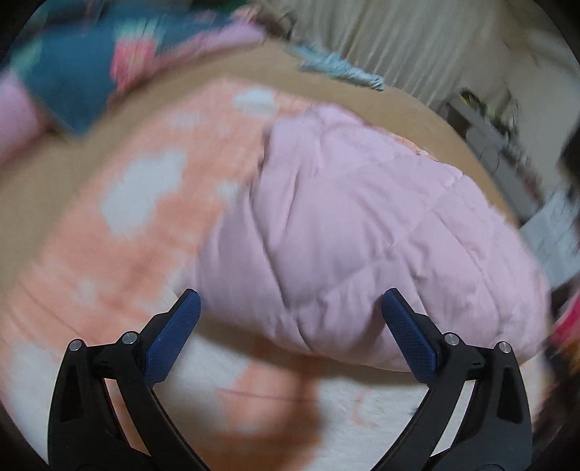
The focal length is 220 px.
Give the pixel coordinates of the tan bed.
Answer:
(54,174)

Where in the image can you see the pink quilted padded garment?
(362, 232)

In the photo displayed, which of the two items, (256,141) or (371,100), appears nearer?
(256,141)

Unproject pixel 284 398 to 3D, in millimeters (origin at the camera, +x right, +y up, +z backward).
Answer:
(-4, -127, -133)

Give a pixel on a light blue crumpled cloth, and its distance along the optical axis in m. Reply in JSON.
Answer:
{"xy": [340, 71], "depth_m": 0.737}

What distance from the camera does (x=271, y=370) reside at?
146 mm

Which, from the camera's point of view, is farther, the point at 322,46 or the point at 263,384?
the point at 322,46

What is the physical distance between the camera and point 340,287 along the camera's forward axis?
13.1 centimetres

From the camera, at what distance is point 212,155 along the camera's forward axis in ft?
0.919

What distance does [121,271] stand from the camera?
0.511ft

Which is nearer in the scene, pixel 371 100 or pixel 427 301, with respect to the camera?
pixel 427 301

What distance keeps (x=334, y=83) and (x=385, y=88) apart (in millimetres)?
613

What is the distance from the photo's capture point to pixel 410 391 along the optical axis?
0.144 metres

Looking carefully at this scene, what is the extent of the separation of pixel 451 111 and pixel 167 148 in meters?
2.996

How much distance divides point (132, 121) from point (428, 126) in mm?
1126

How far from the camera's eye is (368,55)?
5.716 feet

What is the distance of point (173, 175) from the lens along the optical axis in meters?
0.243

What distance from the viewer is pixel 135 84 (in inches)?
13.66

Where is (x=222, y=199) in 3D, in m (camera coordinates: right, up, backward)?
(-0.076, 0.036, -0.243)

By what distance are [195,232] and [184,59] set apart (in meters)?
0.554
